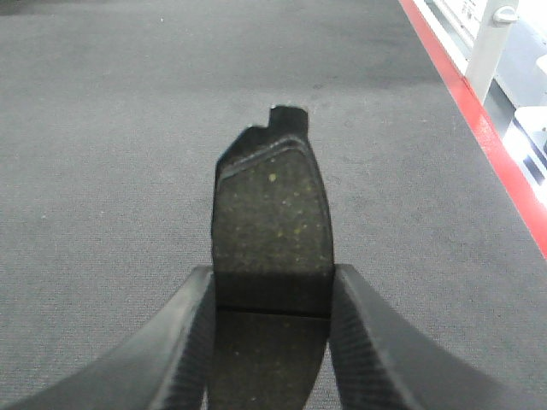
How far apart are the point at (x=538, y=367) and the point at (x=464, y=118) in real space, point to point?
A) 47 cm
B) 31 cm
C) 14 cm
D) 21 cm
B
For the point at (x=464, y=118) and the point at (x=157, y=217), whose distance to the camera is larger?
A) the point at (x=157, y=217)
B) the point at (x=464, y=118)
B
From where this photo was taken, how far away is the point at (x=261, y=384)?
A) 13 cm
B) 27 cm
A
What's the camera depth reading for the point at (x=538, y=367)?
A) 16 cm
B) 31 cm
B
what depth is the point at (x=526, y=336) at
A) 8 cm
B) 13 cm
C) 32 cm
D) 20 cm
C
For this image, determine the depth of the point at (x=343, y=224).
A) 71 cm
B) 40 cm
B
